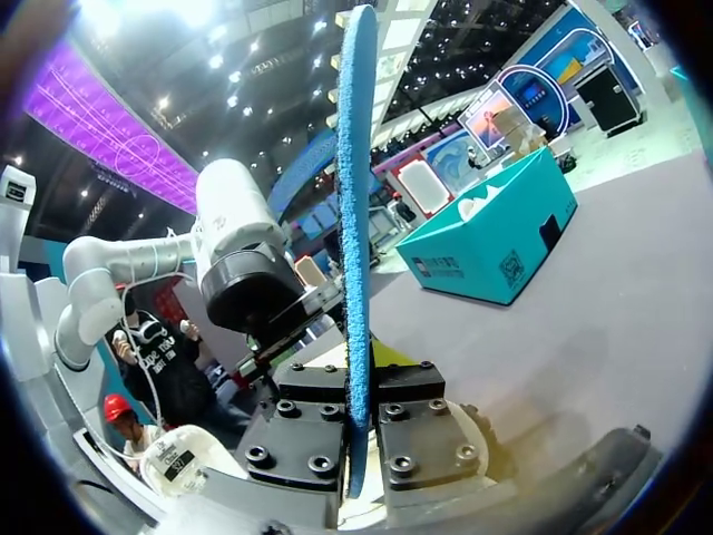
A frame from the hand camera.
Q: Which is farther from the spot the photo was taken from, the insole at (357, 223) or the point at (451, 328)?
A: the point at (451, 328)
Q: The point at (448, 216) from the insole at (357, 223), distance?
A: around 67.0 cm
Q: How far is the point at (243, 372) from where the picture was taken?
A: around 18.6 cm
